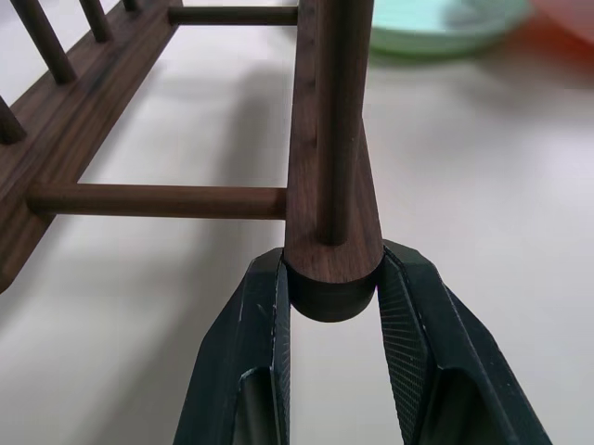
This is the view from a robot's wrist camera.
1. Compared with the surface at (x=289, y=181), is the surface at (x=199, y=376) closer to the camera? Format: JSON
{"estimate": true}
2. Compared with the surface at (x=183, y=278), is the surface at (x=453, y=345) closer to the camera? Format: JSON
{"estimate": true}
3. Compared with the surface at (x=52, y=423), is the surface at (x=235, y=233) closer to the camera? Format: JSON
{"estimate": false}
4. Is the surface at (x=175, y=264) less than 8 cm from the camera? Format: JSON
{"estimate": false}
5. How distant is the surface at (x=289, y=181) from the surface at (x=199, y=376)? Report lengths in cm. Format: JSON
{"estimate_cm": 5.9}
